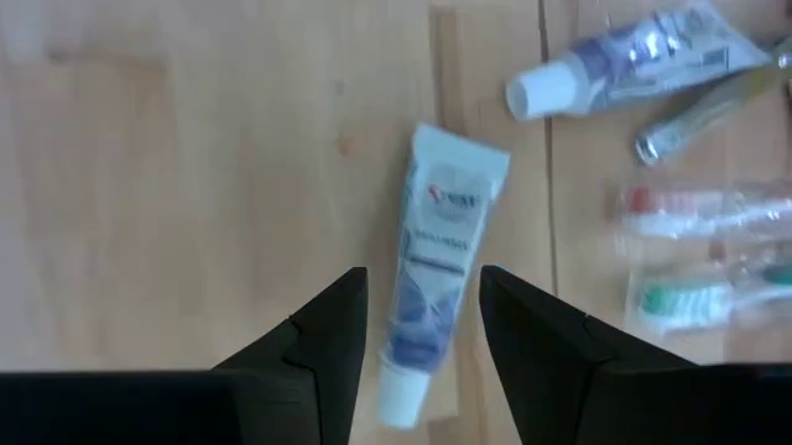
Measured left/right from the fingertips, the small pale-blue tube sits 3 mm right.
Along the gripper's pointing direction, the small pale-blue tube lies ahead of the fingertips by 24 mm.
